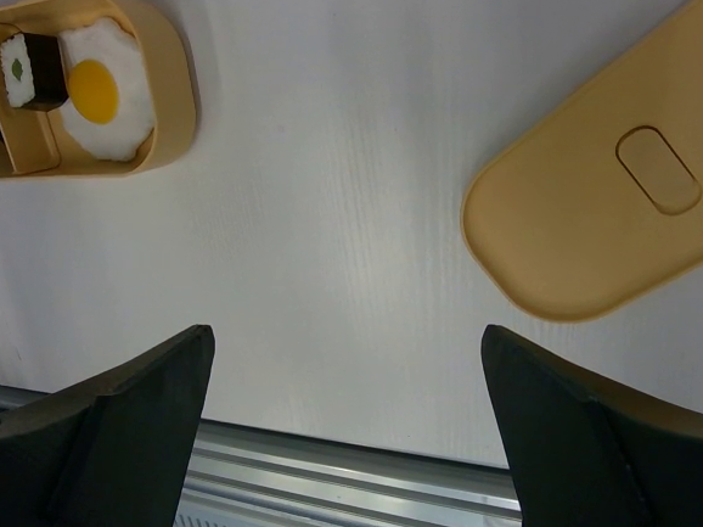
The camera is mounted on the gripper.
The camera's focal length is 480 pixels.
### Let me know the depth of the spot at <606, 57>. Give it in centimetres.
21.8 centimetres

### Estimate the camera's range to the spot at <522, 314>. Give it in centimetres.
27.5 centimetres

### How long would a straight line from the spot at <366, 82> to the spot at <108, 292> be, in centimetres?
27.9 centimetres

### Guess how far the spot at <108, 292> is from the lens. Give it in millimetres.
395 millimetres

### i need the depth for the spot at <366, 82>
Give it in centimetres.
26.0 centimetres

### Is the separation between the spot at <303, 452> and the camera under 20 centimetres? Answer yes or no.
no

